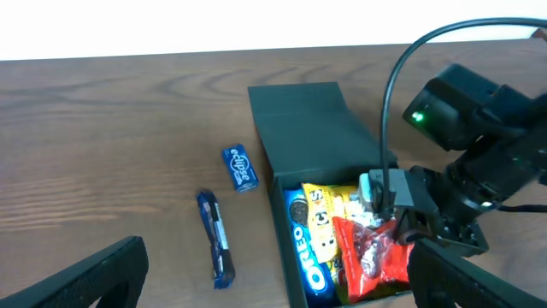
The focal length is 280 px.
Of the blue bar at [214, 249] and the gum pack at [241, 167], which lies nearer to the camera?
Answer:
blue bar
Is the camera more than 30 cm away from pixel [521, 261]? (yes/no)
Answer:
Yes.
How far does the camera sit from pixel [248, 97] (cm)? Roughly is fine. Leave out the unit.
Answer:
56
